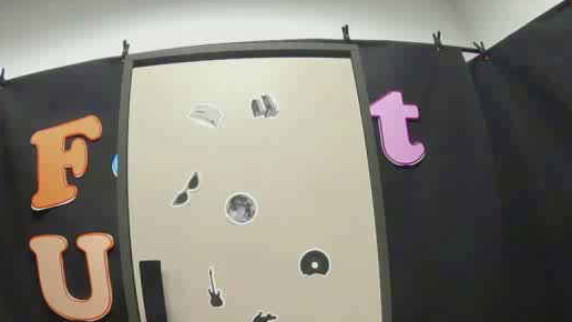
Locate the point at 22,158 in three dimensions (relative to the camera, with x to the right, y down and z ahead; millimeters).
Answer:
(-914, -51, 1033)

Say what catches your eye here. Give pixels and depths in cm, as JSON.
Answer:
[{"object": "dark vertical handle", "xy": [155, 304], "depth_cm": 42.0}, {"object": "tall cabinet", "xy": [257, 267], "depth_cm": 46.3}]

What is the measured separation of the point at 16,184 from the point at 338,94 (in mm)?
1114

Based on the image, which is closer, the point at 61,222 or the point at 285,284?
the point at 285,284

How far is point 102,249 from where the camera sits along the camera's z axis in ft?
3.172

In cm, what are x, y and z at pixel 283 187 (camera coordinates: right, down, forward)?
(-0.4, 4.1, 49.9)

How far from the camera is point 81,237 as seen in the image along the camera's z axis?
973 mm

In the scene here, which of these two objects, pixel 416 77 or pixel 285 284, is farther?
pixel 416 77

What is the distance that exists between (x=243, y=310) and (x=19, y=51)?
159.1 cm

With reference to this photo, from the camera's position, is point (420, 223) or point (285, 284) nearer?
point (285, 284)

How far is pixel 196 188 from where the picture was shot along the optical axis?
1.585ft

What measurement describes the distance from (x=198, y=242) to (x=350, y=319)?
0.804 ft

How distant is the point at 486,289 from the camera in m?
1.028

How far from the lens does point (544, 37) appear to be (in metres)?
0.948

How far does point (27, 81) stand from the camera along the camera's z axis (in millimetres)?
1131

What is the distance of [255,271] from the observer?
461mm

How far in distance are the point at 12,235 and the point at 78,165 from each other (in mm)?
365

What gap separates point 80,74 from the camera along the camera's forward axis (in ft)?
3.774
